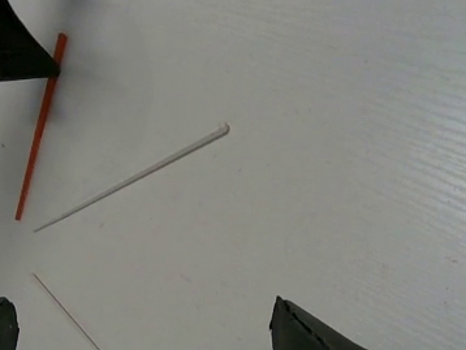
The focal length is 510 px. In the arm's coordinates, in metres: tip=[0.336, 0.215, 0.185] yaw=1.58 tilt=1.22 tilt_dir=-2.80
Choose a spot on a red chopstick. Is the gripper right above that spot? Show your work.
Red chopstick: pixel (63, 37)
Spot straight below the gripper: (363, 334)
Gap right in the image ≈ -0.267 m
Gap up in the image ≈ 0.295 m
Image right, in the arm's axes = (cos(yaw), sin(yaw)) = (cos(1.58), sin(1.58)) = (-0.009, 1.000)
Image up, in the arm's axes = (-sin(yaw), cos(yaw)) = (-1.000, -0.009)
Move = gap right * image right + gap up * image up = -0.267 * (-0.009, 1.000) + 0.295 * (-1.000, -0.009) = (-0.293, -0.270) m
Goal = tip + move = (0.336, 0.215) + (-0.293, -0.270) = (0.043, -0.055) m
Length of the move = sqrt((-0.293)^2 + (-0.270)^2) = 0.398 m
Lined up (within 0.02 m)? 0.398 >= 0.02, so no
